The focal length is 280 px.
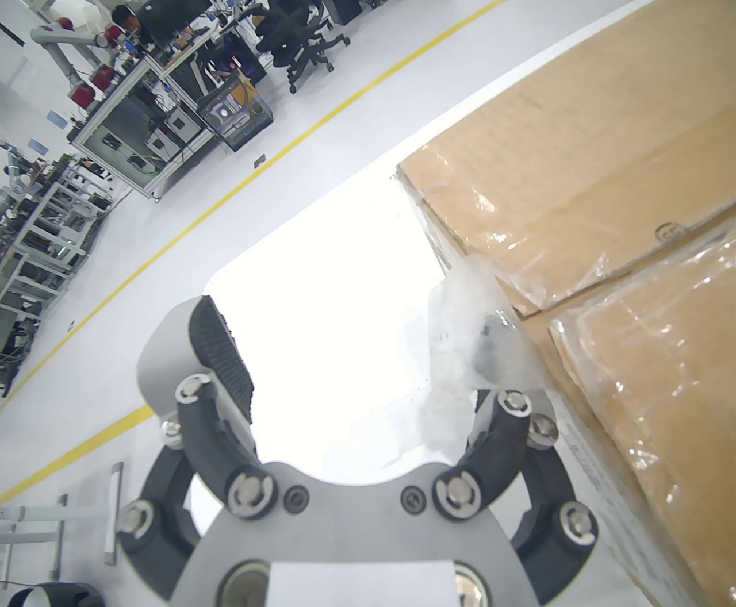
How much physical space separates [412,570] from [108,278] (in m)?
3.70

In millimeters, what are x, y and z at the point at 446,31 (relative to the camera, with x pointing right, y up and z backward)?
(604, 1885, -1749)

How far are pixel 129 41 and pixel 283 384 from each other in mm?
3770

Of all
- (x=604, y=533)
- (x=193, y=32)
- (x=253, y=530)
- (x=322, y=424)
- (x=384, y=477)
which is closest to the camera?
(x=253, y=530)

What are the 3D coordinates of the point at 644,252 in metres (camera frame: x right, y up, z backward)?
(0.097, 0.018, -0.087)

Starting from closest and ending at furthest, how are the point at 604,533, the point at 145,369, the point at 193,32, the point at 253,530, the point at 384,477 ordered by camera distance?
the point at 253,530
the point at 145,369
the point at 604,533
the point at 384,477
the point at 193,32

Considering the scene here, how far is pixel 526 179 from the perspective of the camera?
120 mm

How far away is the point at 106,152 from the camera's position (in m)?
2.52

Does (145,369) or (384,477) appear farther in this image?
(384,477)

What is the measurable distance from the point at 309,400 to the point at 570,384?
0.905 feet

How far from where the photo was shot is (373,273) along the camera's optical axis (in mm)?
351

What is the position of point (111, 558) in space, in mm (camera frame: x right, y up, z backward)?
(-1157, -1181, -1132)

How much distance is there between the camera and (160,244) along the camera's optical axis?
2.41 m

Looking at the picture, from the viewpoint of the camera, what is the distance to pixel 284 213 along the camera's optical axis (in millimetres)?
1673

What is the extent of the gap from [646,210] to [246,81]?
301.7 cm

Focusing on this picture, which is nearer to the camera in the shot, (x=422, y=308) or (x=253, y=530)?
(x=253, y=530)

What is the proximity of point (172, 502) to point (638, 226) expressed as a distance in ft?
0.57

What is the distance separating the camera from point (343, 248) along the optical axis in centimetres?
39.5

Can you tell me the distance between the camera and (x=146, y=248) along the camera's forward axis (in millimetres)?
2536

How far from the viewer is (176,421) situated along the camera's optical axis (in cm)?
8.3

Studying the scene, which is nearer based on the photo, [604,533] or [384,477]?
[604,533]

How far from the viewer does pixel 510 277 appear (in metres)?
0.10

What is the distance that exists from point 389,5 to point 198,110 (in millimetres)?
2050
